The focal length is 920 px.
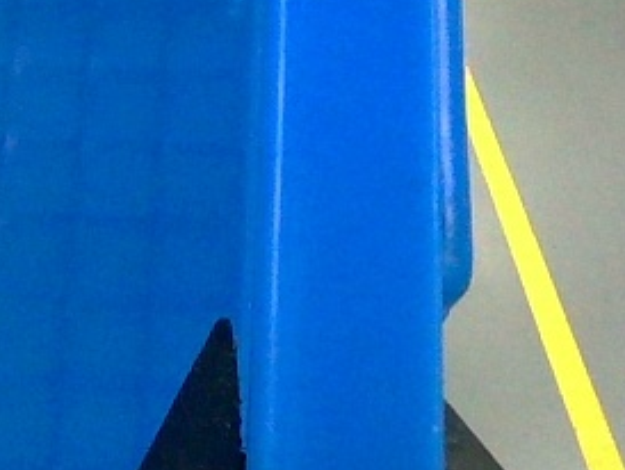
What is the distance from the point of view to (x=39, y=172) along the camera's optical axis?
23.3 centimetres

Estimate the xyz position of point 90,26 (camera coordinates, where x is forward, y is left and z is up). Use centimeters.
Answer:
(24.0, 6.1, 5.7)

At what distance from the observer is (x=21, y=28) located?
0.239 metres

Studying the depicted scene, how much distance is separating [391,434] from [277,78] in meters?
0.031

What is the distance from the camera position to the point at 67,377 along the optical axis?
8.80 inches

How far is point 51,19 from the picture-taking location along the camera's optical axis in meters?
0.240

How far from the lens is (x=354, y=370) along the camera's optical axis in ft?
0.249

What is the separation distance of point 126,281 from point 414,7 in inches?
6.32

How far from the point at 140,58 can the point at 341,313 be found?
0.582 feet

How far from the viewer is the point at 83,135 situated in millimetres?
235

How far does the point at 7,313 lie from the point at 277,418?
16.7cm

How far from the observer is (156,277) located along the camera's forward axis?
0.230 metres

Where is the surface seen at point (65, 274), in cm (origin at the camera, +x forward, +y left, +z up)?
(22.8, 6.3, -1.0)

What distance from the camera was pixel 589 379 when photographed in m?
1.545

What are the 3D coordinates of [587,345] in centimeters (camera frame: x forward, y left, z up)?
(159.7, -44.8, -17.7)

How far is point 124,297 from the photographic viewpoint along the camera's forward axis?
22.8 cm
